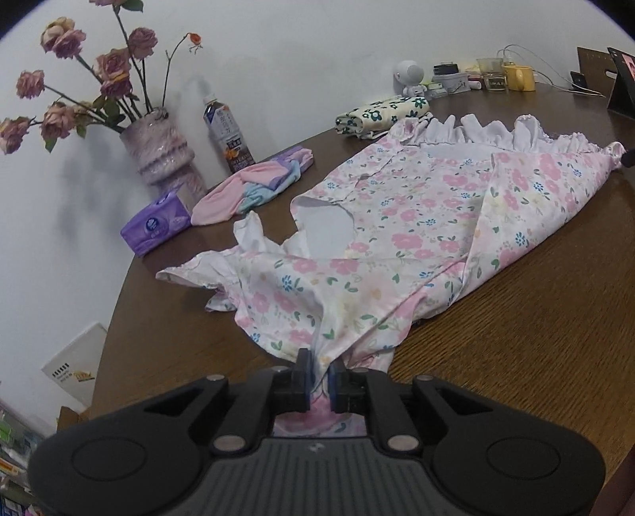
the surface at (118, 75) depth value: 12.9 in
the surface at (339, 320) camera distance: 6.2 in
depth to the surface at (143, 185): 24.6 in
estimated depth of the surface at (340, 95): 26.6 in
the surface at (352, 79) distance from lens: 25.9 in
